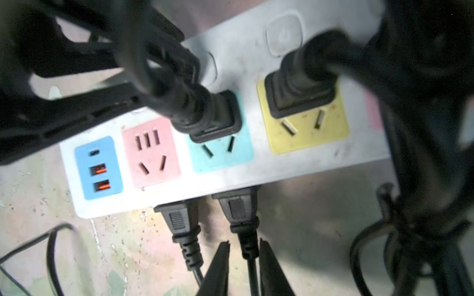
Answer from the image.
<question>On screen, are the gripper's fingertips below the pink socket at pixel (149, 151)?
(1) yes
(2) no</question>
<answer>1</answer>
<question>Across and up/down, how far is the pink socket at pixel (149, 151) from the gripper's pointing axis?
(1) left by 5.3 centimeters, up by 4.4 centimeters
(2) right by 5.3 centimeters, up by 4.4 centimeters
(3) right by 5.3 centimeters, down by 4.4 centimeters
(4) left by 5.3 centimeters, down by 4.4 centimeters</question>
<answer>1</answer>
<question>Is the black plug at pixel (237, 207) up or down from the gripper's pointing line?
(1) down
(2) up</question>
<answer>2</answer>
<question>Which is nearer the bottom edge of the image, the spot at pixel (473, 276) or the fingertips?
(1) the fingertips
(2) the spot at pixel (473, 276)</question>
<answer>2</answer>
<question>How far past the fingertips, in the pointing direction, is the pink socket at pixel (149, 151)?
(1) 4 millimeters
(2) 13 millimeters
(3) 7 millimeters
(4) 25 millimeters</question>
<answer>4</answer>
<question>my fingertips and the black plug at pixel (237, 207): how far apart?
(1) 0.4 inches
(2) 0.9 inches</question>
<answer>2</answer>
